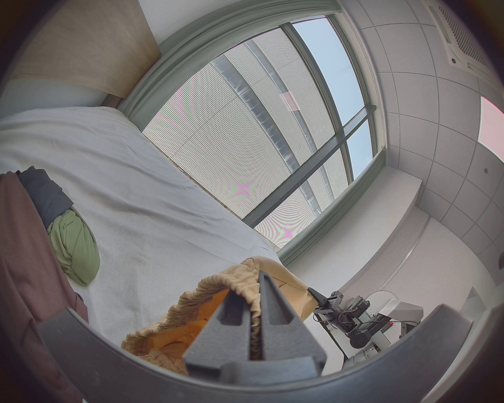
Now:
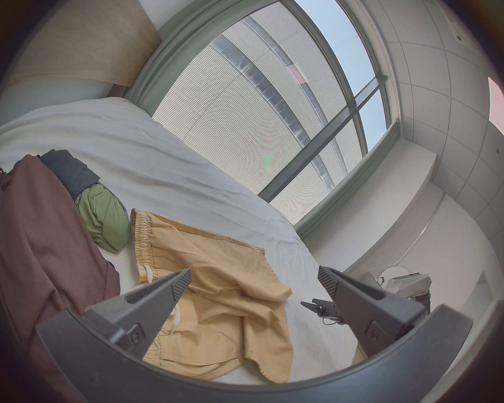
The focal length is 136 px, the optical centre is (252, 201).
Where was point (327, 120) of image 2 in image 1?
[317, 147]
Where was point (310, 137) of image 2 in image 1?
[299, 163]
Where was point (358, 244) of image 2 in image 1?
[343, 270]
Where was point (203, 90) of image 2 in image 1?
[196, 109]
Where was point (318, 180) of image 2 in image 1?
[304, 205]
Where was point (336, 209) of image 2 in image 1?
[322, 234]
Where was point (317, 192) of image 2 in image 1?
[303, 217]
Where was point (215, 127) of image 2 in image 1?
[204, 148]
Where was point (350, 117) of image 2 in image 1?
[338, 146]
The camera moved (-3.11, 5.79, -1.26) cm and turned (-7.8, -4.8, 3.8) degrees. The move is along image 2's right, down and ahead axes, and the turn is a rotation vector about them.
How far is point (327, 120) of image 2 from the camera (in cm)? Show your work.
Same point in image 1: (317, 147)
Lens distortion: too large to triangulate
Depth ≈ 133.9 cm
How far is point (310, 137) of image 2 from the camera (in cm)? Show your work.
Same point in image 1: (299, 163)
Lens distortion: too large to triangulate
Depth ≈ 140.6 cm
